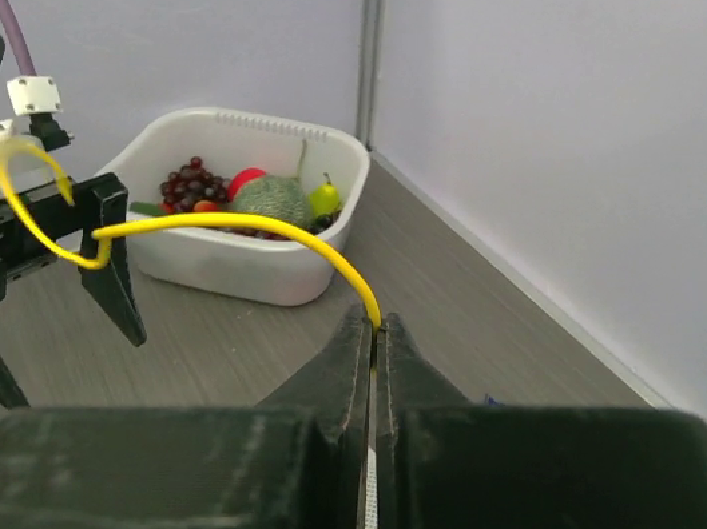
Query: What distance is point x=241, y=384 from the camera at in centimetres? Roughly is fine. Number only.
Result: 66
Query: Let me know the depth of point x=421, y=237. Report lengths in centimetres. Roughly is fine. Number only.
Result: 87
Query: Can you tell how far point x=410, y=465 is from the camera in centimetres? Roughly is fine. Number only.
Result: 4
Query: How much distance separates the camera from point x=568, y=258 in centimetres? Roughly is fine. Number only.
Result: 74
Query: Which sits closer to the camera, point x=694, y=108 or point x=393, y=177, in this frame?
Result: point x=694, y=108
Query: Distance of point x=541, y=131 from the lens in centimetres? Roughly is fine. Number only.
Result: 70
